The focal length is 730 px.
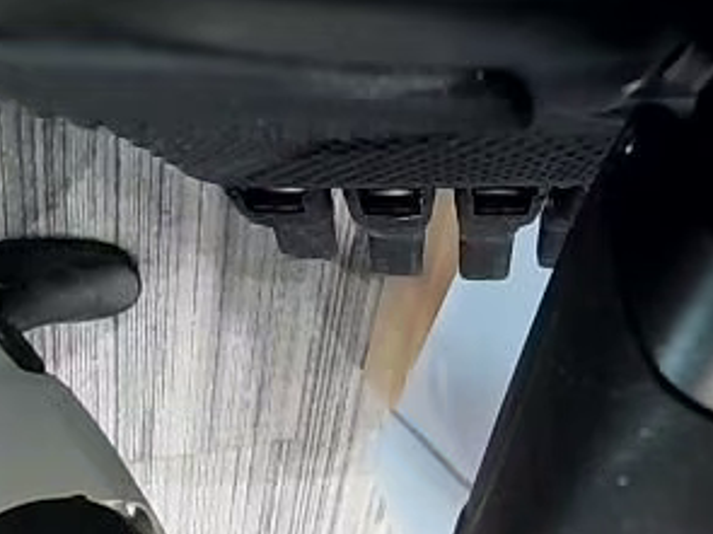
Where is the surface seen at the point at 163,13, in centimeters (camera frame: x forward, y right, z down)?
(5.3, -1.3, -1.7)

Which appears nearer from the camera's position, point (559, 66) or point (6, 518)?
point (559, 66)

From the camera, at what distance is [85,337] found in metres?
0.702

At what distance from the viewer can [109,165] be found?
2.132 ft

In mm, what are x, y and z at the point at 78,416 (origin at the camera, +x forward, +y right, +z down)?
(424, -150, 84)

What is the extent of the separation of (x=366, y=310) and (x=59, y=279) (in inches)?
11.71

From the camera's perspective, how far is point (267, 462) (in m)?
0.828

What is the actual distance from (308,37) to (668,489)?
45 millimetres

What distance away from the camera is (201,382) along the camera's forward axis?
0.755m

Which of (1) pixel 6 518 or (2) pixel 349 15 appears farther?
(1) pixel 6 518

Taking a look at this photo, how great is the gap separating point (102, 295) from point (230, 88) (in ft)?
1.987

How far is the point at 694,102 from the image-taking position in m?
0.056

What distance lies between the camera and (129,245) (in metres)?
0.677

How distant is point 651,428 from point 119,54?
0.049 metres

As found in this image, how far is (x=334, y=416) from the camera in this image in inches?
32.83

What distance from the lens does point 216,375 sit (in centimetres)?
75.7

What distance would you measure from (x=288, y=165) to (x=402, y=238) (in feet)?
0.197

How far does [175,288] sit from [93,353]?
0.096 m

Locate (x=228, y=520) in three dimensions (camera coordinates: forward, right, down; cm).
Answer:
(84.3, -14.3, 29.0)

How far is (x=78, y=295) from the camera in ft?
2.042
